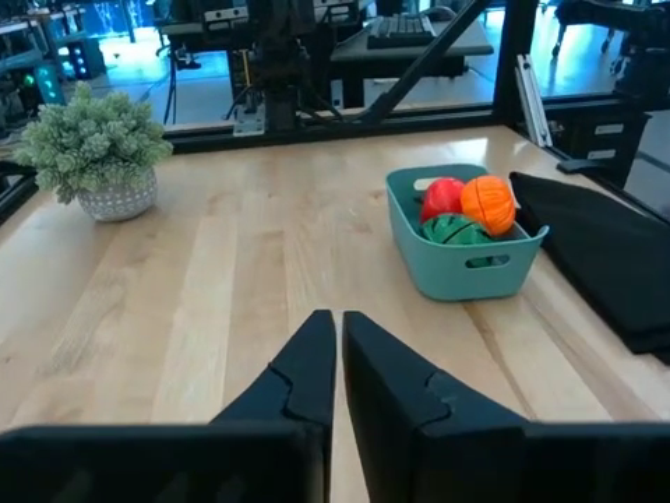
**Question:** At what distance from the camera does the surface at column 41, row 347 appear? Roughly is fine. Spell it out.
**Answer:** Thirteen inches

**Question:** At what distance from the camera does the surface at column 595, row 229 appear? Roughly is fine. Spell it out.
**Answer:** Seventeen inches

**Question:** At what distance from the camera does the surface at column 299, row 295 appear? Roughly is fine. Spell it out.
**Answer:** Fifteen inches

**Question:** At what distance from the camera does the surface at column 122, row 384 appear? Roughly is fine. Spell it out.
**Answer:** Twelve inches

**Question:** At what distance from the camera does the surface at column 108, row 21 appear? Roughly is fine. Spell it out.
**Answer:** One hundred seventy-nine inches

